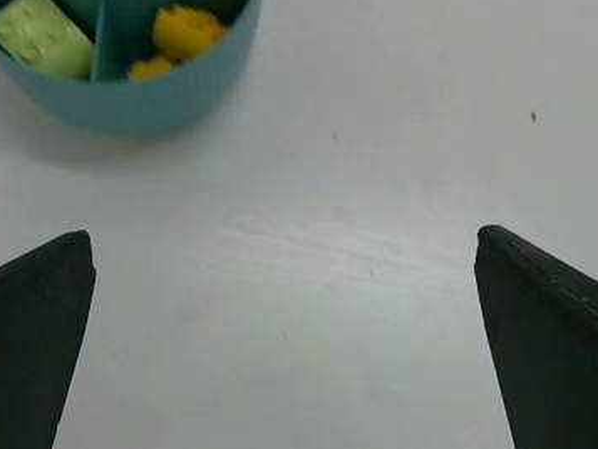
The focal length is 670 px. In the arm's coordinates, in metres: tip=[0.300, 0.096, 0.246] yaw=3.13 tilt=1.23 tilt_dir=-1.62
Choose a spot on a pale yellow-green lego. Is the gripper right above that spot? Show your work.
Pale yellow-green lego: pixel (32, 30)
Spot straight below the gripper: (258, 335)
Error right in the image: about -0.112 m
Error up in the image: about 0.132 m
Image right, in the arm's axes = (cos(yaw), sin(yaw)) = (cos(3.13), sin(3.13)) = (-1.000, 0.012)
Image up, in the arm's axes = (-sin(yaw), cos(yaw)) = (-0.012, -1.000)
Move = error right * image right + error up * image up = -0.112 * (-1.000, 0.012) + 0.132 * (-0.012, -1.000) = (0.110, -0.133) m
Goal = tip + move = (0.300, 0.096) + (0.110, -0.133) = (0.410, -0.037) m
Length of the move = sqrt(0.110^2 + (-0.133)^2) = 0.173 m
Lined up (within 0.02 m)? 0.173 >= 0.02, so no
